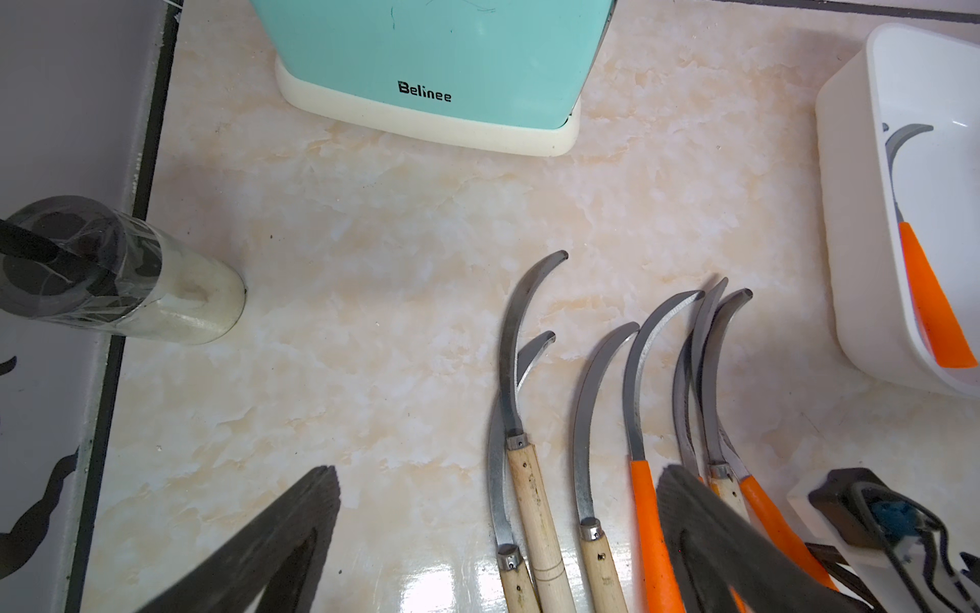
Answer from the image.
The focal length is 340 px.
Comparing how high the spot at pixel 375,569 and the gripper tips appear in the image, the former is lower.
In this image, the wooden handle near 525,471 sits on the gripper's right.
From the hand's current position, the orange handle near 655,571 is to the right.
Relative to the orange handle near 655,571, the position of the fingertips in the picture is higher.
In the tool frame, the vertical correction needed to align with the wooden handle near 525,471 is 14.0 cm down.
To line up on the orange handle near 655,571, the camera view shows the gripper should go down.
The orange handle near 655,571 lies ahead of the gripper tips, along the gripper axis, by 8.0 cm.
